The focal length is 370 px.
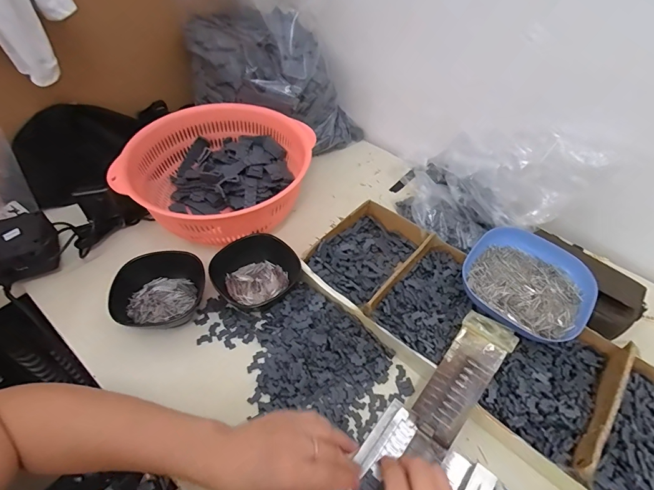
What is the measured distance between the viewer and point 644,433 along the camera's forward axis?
0.355 metres

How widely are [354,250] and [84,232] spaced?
0.381m

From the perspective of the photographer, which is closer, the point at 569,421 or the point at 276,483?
the point at 276,483

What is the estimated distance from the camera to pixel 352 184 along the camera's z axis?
2.128 feet

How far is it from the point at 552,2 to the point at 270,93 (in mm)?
565

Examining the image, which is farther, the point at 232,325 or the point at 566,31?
the point at 566,31

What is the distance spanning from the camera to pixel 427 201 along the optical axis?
565 millimetres

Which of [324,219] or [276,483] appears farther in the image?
[324,219]

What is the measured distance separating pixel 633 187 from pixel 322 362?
2.492 ft

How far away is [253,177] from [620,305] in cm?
52.9

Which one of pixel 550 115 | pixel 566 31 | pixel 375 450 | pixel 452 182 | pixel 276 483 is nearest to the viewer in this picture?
pixel 276 483

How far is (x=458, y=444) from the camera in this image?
0.387 metres

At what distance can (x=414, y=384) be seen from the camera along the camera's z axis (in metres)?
0.427

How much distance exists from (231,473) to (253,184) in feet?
1.325

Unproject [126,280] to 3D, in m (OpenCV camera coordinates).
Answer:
(-0.255, 0.045, 0.466)

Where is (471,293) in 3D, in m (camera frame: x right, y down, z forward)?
(0.177, 0.060, 0.449)

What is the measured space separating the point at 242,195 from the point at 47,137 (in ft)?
1.041

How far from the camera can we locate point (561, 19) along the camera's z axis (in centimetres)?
70.2

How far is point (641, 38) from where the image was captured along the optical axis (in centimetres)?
67.6

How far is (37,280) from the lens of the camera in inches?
19.93

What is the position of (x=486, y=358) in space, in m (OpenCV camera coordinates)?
(0.167, 0.119, 0.383)

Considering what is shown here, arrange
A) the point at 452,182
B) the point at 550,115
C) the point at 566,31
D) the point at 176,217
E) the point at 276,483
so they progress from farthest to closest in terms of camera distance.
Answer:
1. the point at 550,115
2. the point at 566,31
3. the point at 452,182
4. the point at 176,217
5. the point at 276,483

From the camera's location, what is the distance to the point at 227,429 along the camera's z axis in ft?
1.098
